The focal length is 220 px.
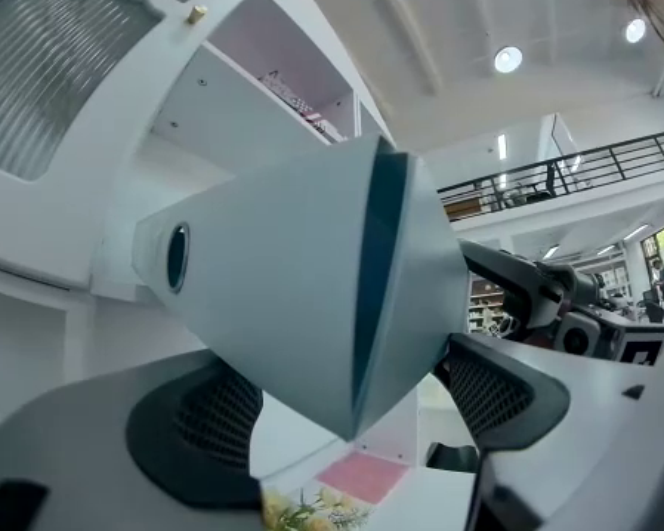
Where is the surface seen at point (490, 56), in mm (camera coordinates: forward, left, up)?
(2971, -3533, 4638)

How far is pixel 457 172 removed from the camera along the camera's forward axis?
17.449ft

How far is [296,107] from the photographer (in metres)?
0.381

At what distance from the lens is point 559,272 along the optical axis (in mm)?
142

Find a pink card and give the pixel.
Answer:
(363,472)

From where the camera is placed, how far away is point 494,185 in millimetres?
3824

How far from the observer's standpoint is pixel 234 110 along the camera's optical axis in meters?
0.324

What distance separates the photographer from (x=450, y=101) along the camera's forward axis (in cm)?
429.7

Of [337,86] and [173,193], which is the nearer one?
[173,193]

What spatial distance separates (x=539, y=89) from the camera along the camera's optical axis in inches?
116.44

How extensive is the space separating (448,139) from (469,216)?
2224 mm

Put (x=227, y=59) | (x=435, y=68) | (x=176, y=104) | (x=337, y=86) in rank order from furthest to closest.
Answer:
(x=435, y=68) → (x=337, y=86) → (x=176, y=104) → (x=227, y=59)

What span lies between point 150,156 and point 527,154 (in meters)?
7.337

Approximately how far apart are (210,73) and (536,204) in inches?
195.24

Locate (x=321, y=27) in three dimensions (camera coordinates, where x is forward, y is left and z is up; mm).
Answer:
(993, 110, 1562)

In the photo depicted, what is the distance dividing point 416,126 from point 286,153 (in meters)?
6.032

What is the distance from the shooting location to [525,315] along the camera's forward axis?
0.138 meters

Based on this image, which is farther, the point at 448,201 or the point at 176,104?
the point at 448,201
